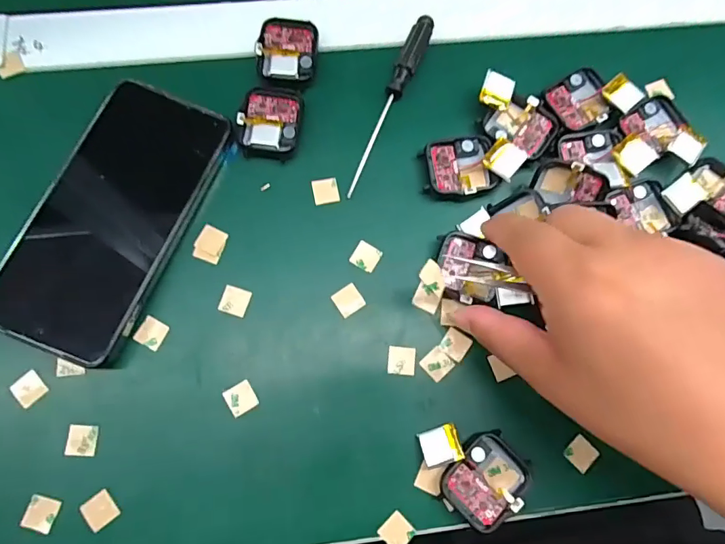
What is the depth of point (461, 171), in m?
0.287
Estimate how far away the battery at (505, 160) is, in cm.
28.4
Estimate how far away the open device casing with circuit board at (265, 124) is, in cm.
29.2
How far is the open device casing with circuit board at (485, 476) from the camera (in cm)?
25.2
